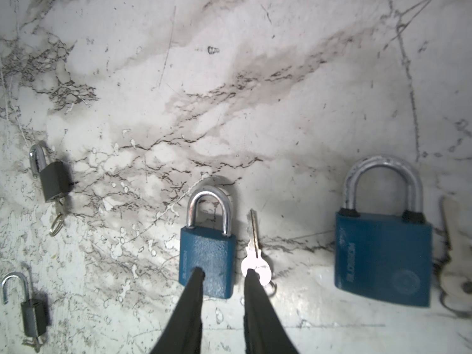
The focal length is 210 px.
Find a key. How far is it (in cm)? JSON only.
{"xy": [254, 260], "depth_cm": 13.1}
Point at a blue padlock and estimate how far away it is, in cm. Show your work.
Pixel: (207, 260)
Endpoints: (179, 240), (236, 243)
Size in the image = sqrt((236 - 179)**2 + (243 - 240)**2) = 57 px
Physical size ~ 3.8 cm
Distance from the camera = focal length * physical size / size in the image = 210 * 3.8 / 57 = 14.0 cm
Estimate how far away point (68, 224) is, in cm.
20.3
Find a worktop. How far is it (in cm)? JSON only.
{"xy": [227, 76], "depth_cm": 13.7}
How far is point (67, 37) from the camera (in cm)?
19.7
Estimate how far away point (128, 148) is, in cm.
17.1
